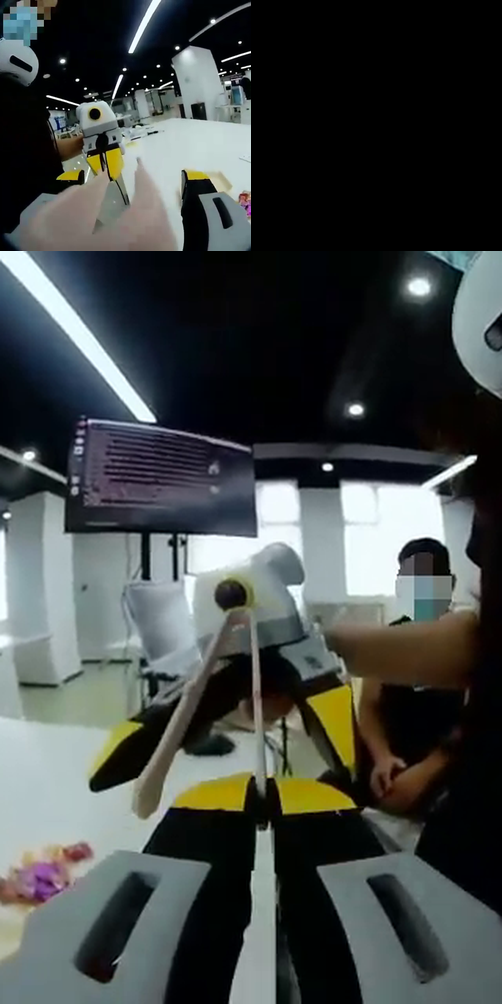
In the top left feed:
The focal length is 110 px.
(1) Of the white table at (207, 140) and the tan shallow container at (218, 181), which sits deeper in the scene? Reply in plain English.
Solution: The white table.
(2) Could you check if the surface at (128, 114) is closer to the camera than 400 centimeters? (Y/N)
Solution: N
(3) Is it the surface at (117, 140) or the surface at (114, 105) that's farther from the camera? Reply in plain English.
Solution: The farther one is the surface at (114, 105).
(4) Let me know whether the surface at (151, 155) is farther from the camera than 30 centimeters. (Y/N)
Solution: Y
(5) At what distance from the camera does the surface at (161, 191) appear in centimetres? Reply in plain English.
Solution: It's roughly 37.9 centimeters from the lens.
